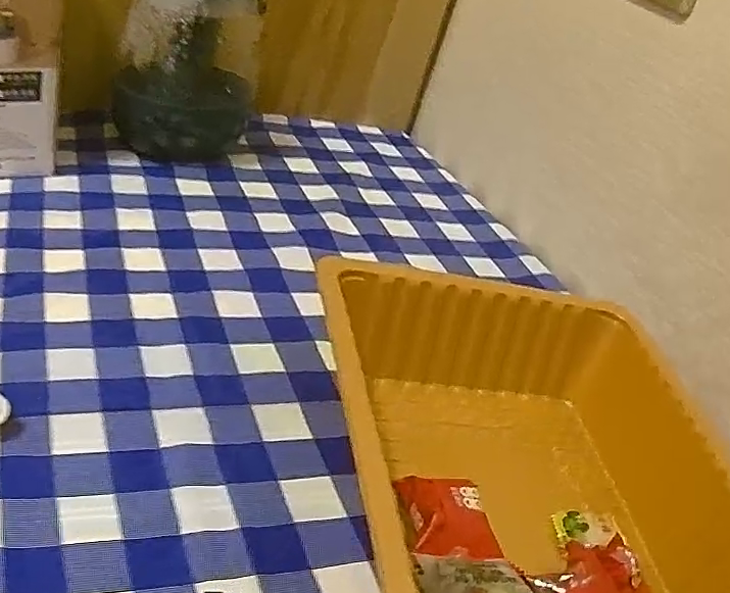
The distance between the camera and the point at x=305, y=169 comes out to 68.9 centimeters.
As the crow flies, the point at x=348, y=302 to the point at x=537, y=523 is 16.0 centimeters.
The point at x=348, y=302 has a depth from the camera of 42.8 centimeters.
